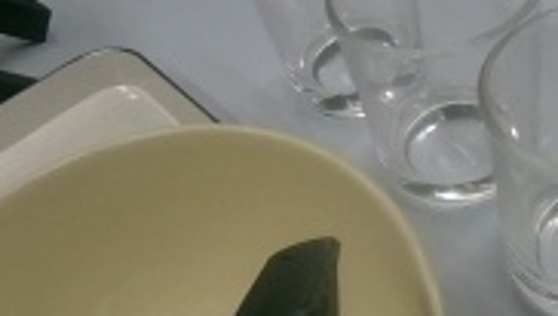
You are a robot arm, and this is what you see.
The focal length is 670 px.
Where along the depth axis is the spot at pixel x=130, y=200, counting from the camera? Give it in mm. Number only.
175
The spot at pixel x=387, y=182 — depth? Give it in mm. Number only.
284
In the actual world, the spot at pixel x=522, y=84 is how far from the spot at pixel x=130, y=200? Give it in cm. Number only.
12.5
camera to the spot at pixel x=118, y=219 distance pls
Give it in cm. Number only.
17.7
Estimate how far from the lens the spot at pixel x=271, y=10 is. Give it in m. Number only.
0.290
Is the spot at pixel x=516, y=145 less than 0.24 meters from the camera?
yes
